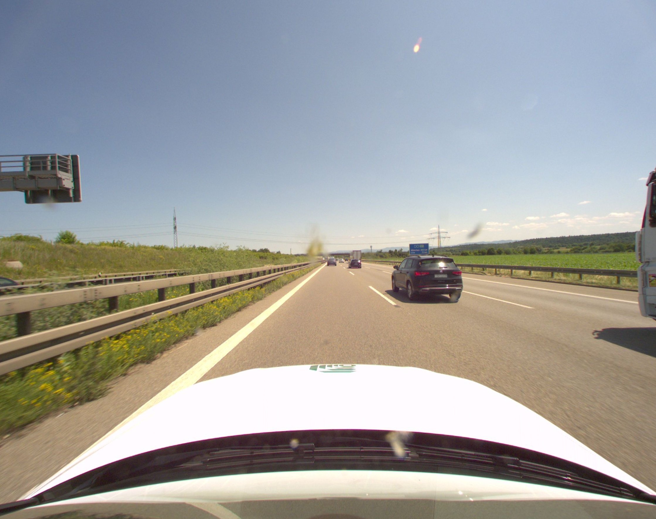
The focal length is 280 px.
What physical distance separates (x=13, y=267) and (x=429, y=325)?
124 ft

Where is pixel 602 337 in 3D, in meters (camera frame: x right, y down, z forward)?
(5.00, 1.40, 5.16)

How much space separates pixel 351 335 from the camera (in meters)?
5.65

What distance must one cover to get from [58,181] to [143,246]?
40544mm

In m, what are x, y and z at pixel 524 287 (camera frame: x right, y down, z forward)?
(9.39, 1.33, 13.48)

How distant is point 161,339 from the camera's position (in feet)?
14.7

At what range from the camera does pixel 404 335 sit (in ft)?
18.1

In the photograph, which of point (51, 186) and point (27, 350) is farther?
point (51, 186)

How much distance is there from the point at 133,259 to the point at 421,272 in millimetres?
47544

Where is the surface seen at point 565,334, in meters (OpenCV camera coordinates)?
(4.53, 1.41, 5.41)

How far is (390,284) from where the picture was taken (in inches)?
637

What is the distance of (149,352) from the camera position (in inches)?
172

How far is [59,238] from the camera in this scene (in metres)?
42.0

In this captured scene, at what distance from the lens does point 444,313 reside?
7714 millimetres

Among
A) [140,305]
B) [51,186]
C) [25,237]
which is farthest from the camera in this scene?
[25,237]

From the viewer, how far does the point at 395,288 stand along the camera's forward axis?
14.0 meters

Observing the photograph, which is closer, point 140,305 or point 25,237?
point 140,305

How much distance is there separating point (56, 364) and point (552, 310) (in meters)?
10.2

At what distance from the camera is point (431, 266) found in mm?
8408

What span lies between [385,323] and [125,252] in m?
50.4

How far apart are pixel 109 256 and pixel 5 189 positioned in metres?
26.1

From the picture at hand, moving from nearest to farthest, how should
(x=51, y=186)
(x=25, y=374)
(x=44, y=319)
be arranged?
(x=25, y=374) → (x=44, y=319) → (x=51, y=186)

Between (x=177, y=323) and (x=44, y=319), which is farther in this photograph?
(x=177, y=323)
